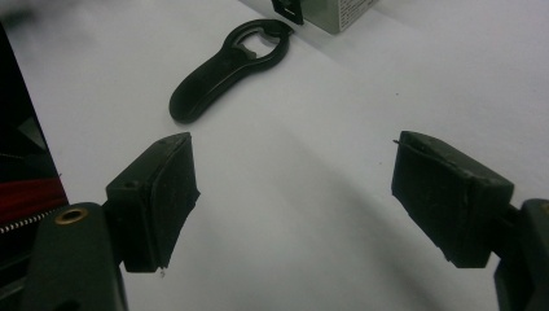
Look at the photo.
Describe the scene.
A black bottle opener lies on a plain white surface, with part of a grey box at the top edge. Two dark gripper fingers come in from the left and right, with nothing between them. Something red with a zipper-like edge shows at the far left.
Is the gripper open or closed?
It's open.
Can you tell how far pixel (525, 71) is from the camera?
5.6 inches.
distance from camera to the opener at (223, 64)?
7.3 inches.
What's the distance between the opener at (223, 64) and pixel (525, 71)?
6.6 inches.
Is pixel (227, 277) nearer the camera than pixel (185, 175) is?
No.
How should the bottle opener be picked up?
Grip across its narrow handle.
